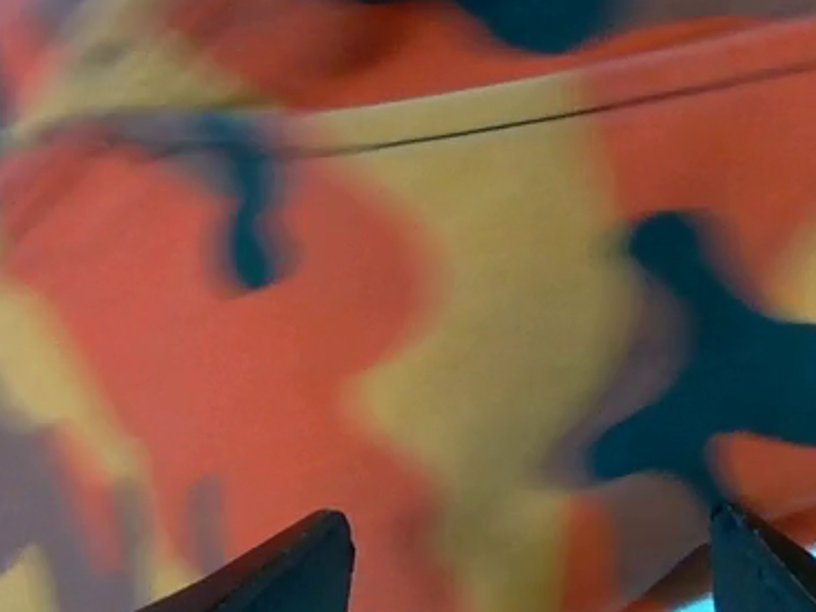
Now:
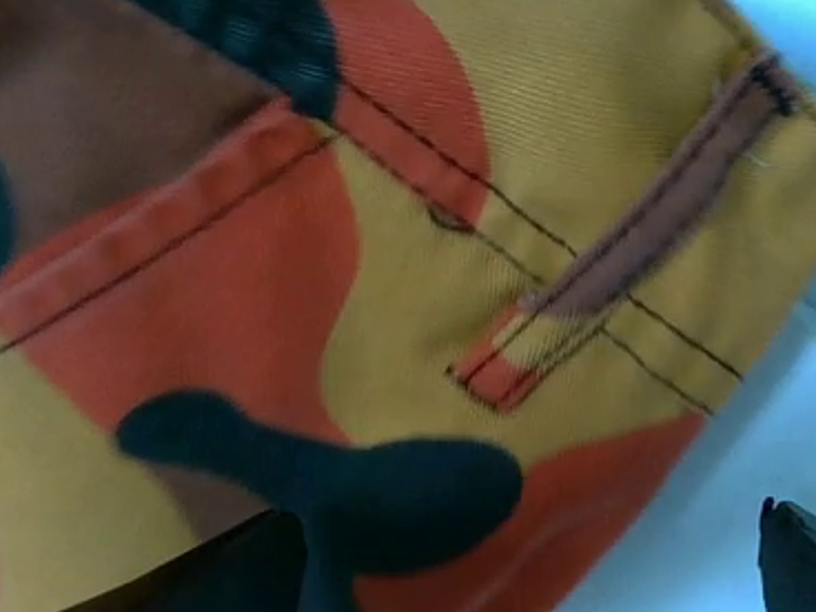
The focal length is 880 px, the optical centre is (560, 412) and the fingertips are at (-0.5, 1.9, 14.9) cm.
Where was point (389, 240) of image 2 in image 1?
out of view
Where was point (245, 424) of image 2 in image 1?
[724, 263]
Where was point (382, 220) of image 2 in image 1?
out of view
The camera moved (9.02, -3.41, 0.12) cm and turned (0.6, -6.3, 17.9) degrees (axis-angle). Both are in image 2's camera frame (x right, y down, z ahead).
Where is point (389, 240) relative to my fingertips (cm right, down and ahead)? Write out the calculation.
In image 1: out of view, so can't triangulate
Estimated depth ≈ 13.4 cm
Right of the camera = (x − centre x) × depth / focal length = (389 − 560) × 13.4 / 880 = -2.6 cm
Down from the camera = (y − centre y) × depth / focal length = (240 − 412) × 13.4 / 880 = -2.6 cm
From the fingertips = (right, down, depth) − fingertips = (-2.6, -2.6, 13.4) − (-0.5, 1.9, 14.9) = (-2.1, -4.5, -1.5) cm
Between the fingers? no
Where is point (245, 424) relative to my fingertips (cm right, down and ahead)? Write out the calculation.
In image 1: (724, 263)
Lens distortion: small
Without the rotation = (724, 263) rotated by (-0.6, 6.3, -17.9) degrees = (770, 210)
Shift in x = 770 − 245 = 525 px
Pixels from centre = 770 − 560 = 210 px
Depth = (focal length × move right − pixels from centre × move ahead) / shift = (880 × 9.02 − 210 × 0.12) / 525 = (7937.6 − 25.2) / 525 = 7912.4 / 525 = 15.1 cm
Right of the camera = (x − centre x) × depth / focal length = (245 − 560) × 15.1 / 880 = -5.4 cm
Down from the camera = (y − centre y) × depth / focal length = (424 − 412) × 15.1 / 880 = 0.2 cm
From the fingertips = (right, down, depth) − fingertips = (-5.4, 0.2, 15.1) − (-0.5, 1.9, 14.9) = (-4.9, -1.7, 0.2) cm
Between the fingers? maybe
